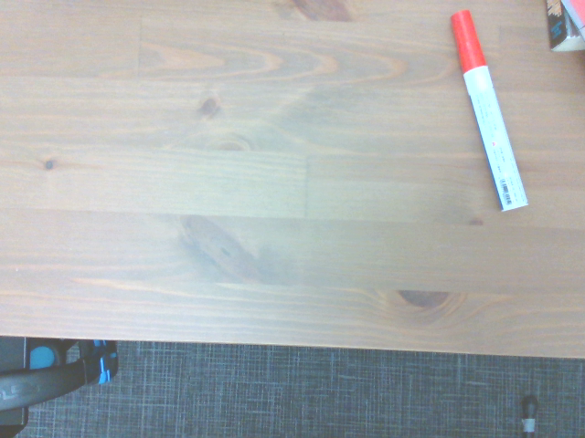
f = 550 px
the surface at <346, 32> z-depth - 384 mm
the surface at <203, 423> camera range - 1033 mm
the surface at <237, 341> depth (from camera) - 372 mm
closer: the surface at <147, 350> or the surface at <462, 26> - the surface at <462, 26>
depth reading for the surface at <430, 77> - 382 mm
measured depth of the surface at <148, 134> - 378 mm
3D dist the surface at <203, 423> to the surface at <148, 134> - 794 mm
